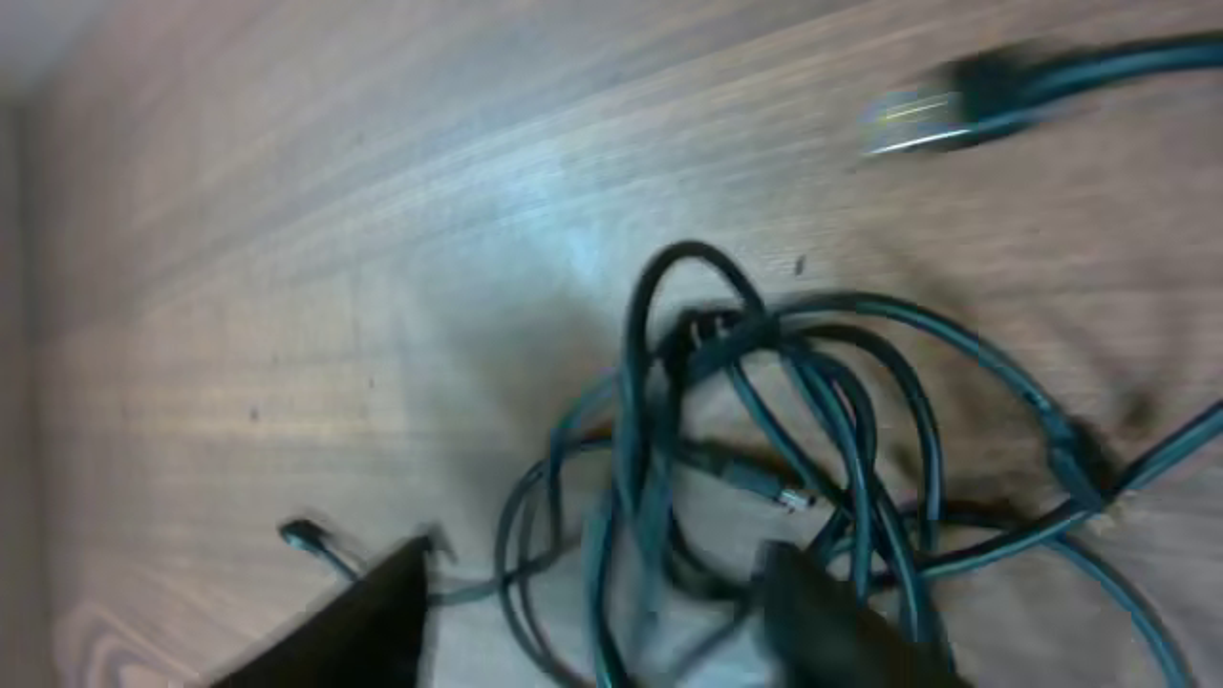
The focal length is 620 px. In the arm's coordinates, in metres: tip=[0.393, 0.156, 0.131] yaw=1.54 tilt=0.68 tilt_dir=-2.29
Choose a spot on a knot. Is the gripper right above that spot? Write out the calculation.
Knot: pixel (767, 421)
Where the gripper would land: (824, 437)
Offset right in the picture ~ -0.019 m
Offset up in the picture ~ 0.004 m
Picture right, in the arm's axes = (cos(yaw), sin(yaw)) = (cos(1.54), sin(1.54)) = (0.031, 1.000)
Picture up, in the arm's axes = (-sin(yaw), cos(yaw)) = (-1.000, 0.031)
Move = offset right * picture right + offset up * picture up = -0.019 * (0.031, 1.000) + 0.004 * (-1.000, 0.031) = (-0.005, -0.019) m
Goal = tip + move = (0.393, 0.156) + (-0.005, -0.019) = (0.388, 0.137) m
Distance to move = sqrt((-0.005)**2 + (-0.019)**2) = 0.01965 m
Lined up (within 0.02 m)? 0.01965 < 0.02, so yes
